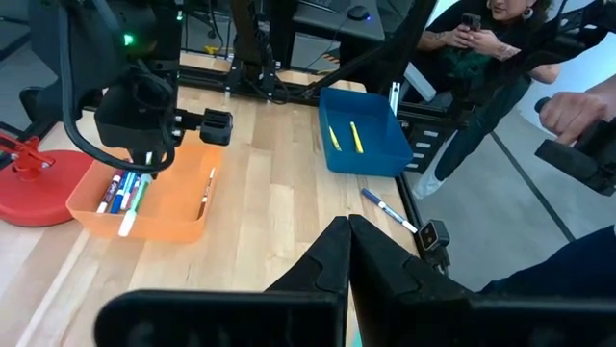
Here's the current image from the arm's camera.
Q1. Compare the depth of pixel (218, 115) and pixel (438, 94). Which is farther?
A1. pixel (438, 94)

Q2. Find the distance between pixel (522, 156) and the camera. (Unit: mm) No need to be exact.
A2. 2556mm

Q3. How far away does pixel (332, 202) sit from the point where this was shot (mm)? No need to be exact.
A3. 615mm

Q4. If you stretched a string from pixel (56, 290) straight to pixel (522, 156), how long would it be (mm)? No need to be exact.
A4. 3016mm

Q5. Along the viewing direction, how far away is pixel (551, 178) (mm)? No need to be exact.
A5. 2414mm

